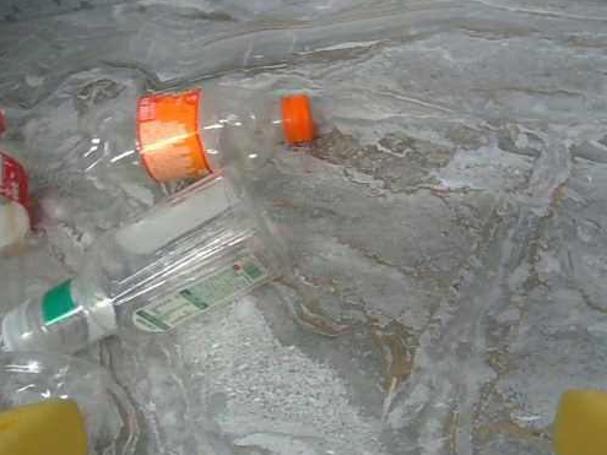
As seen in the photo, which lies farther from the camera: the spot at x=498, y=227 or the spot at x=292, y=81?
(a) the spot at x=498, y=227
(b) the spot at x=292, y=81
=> (b)
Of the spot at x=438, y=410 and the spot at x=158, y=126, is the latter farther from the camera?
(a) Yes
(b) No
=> (a)
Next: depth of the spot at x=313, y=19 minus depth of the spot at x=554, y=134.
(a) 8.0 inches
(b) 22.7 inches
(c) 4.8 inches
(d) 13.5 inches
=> (c)
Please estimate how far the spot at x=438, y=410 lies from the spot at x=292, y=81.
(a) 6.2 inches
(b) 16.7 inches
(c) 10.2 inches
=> (c)
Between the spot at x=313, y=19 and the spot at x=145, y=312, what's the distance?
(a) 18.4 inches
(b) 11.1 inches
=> (b)
